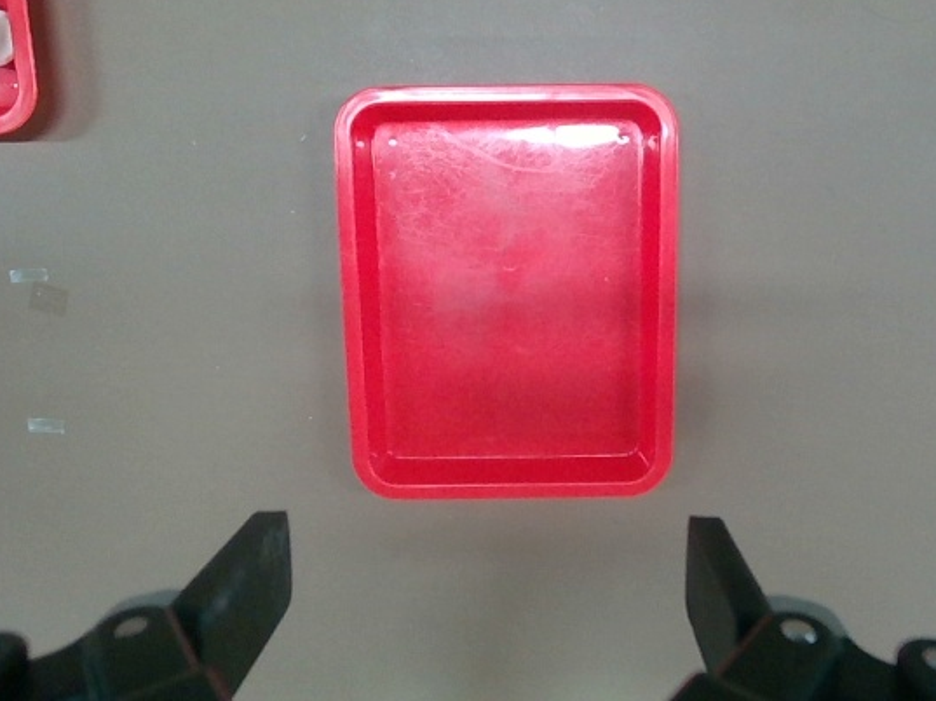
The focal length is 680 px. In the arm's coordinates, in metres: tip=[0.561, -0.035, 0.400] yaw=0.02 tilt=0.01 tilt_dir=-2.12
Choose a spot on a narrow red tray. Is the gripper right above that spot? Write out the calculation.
Narrow red tray: pixel (504, 288)
Going straight down, the gripper lands at: (524, 297)
Offset right in the picture: about -0.017 m
Offset up in the picture: about 0.007 m
Picture right, in the arm's axes = (cos(yaw), sin(yaw)) = (cos(0.02), sin(0.02)) = (1.000, 0.020)
Picture up, in the arm's axes = (-sin(yaw), cos(yaw)) = (-0.020, 1.000)
Move = offset right * picture right + offset up * picture up = -0.017 * (1.000, 0.020) + 0.007 * (-0.020, 1.000) = (-0.017, 0.007) m
Goal = tip + move = (0.561, -0.035) + (-0.017, 0.007) = (0.544, -0.028) m
Distance to move = sqrt((-0.017)^2 + 0.007^2) = 0.018 m
Lined up (within 0.02 m)? 0.018 < 0.02, so yes
